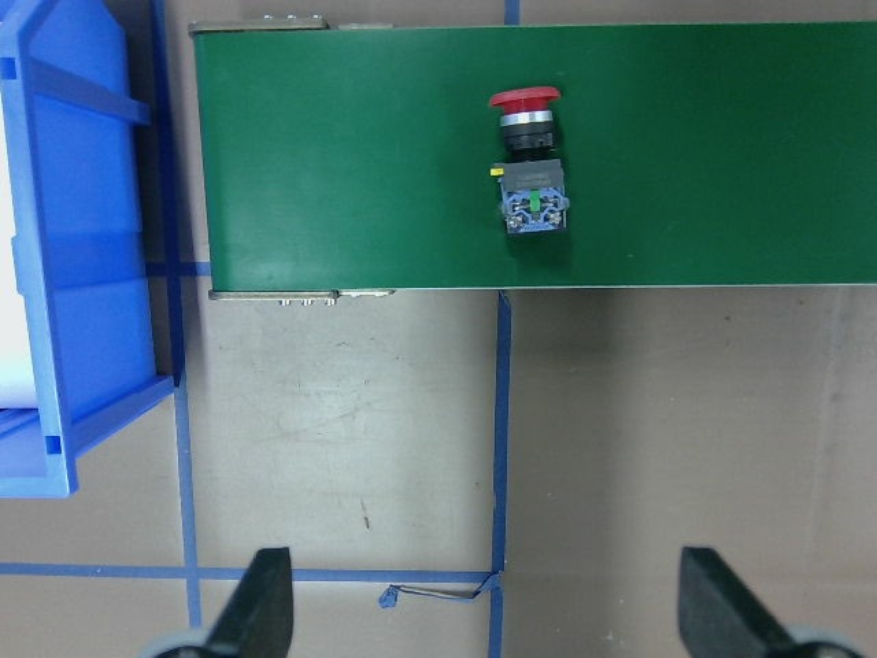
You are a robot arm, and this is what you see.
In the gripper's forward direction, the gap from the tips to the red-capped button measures 22.5cm.
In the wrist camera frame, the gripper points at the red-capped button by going up.
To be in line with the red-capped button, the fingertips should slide 3.7cm right.
